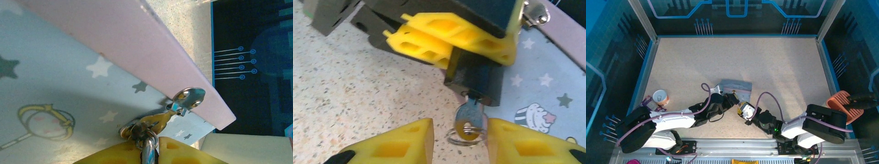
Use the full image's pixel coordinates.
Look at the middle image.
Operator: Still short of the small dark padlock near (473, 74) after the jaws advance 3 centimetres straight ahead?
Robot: no
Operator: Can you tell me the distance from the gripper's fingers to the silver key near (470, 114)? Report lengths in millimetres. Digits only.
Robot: 8
